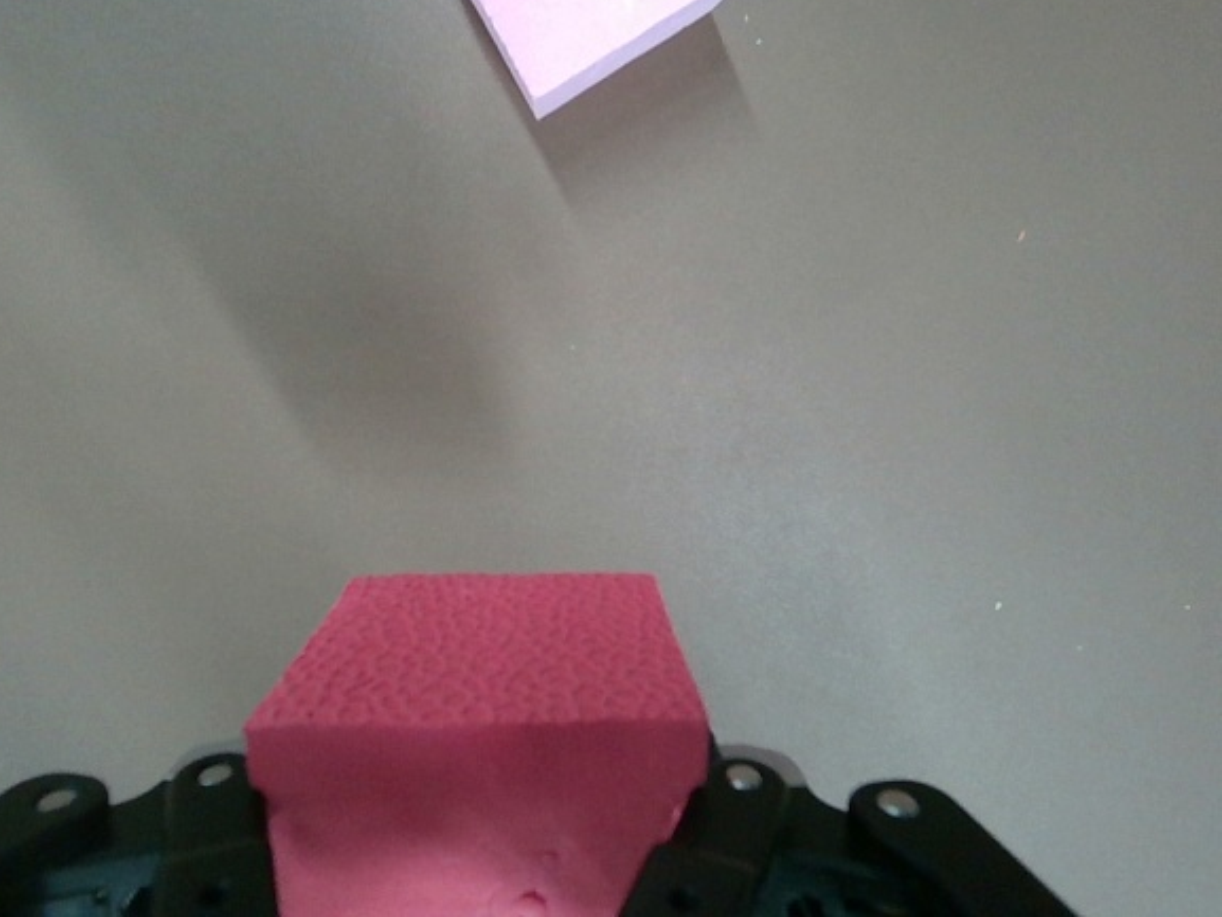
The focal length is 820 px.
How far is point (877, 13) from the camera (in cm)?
24.8
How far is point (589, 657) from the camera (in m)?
0.126
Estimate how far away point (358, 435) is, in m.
0.281
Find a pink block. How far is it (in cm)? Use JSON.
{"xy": [481, 746], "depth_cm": 10.8}
